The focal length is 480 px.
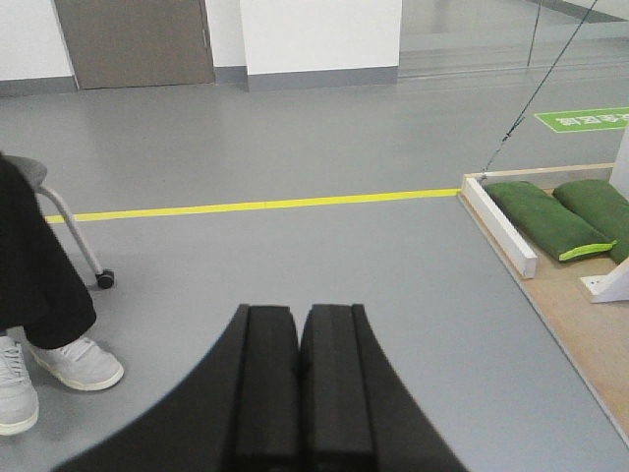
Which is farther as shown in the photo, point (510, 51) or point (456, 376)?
point (510, 51)

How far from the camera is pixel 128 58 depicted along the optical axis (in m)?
3.192

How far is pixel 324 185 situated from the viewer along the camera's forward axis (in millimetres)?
2024

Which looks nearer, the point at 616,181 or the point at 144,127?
the point at 616,181

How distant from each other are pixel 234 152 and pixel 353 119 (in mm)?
706

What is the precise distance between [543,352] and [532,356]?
0.035 metres

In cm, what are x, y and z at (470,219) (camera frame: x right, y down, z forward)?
(60.4, 2.0, 174.0)

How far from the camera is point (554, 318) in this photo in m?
1.303

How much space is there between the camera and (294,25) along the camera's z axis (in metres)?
2.906

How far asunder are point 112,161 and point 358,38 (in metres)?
1.631

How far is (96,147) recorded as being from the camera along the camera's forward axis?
2482 mm

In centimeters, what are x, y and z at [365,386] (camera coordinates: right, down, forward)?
(1.4, 3.7, 10.5)

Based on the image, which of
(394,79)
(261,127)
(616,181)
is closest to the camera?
(616,181)

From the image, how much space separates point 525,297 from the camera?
1.390 meters

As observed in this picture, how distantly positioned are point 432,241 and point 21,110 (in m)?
2.674

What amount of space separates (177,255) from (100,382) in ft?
1.769

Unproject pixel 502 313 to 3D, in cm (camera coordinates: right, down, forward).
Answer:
(55.5, 27.4, 134.4)

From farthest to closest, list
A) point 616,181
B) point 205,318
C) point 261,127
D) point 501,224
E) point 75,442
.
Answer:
point 261,127 > point 616,181 > point 501,224 > point 205,318 > point 75,442

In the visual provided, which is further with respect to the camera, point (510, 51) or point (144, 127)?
point (510, 51)

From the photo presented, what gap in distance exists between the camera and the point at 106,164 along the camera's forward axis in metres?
2.290

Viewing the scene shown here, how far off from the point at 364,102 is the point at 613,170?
1.391m

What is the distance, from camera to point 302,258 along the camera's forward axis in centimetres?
159.7

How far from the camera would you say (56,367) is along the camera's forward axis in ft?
3.880
